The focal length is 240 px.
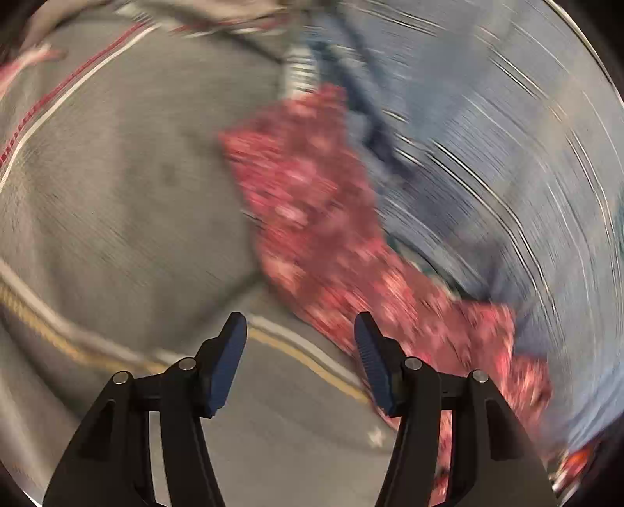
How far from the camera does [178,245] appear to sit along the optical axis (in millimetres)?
109

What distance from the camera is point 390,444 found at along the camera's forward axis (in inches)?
5.87

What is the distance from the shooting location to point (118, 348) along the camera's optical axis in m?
0.09

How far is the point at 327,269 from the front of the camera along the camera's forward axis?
158 millimetres

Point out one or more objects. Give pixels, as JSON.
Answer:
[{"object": "garment", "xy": [312, 218]}, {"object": "grey blanket", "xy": [117, 195]}]

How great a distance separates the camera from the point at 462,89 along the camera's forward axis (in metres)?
0.14

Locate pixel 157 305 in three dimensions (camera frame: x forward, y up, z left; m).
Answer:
(0.104, -0.025, 0.073)

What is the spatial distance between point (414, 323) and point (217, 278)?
16.8 centimetres

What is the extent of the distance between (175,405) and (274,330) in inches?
4.42

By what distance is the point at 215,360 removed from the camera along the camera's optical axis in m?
0.08

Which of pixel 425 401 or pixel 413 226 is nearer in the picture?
pixel 425 401

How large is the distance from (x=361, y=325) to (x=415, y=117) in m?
0.17

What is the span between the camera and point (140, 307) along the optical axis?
9.7 cm

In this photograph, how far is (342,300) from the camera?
161mm

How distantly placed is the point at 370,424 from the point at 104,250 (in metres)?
0.22

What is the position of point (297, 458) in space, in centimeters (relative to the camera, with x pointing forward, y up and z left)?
(12.2, -14.0, 0.3)

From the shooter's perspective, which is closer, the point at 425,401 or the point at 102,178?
the point at 425,401

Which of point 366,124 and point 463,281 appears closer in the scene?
point 366,124
